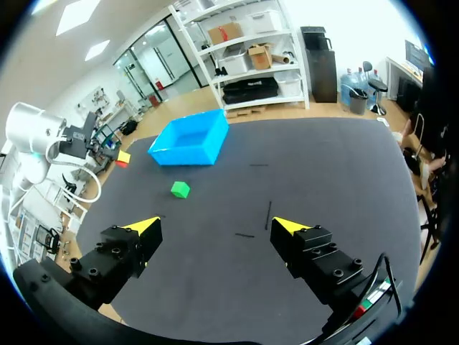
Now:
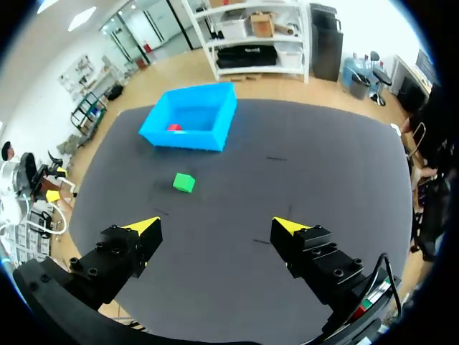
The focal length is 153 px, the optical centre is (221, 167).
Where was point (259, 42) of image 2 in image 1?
[260, 75]
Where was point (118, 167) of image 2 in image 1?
[128, 183]
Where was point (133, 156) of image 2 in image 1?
[141, 174]
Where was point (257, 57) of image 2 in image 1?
[259, 90]
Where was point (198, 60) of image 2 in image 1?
[206, 97]
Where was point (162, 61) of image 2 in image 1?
[173, 99]
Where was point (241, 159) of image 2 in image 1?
[230, 168]
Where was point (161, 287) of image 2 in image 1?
[150, 284]
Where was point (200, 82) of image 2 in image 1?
hidden
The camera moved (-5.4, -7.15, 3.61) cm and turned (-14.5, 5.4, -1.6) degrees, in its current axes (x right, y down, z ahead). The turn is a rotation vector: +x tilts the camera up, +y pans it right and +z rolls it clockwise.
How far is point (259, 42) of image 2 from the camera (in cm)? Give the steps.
Match in image 1: (260, 75)
Lens distortion: too large to triangulate
Estimated depth ~ 135.8 cm
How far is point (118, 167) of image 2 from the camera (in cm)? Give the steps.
Match in image 1: (128, 183)
Lens distortion: too large to triangulate
Estimated depth ~ 42.8 cm
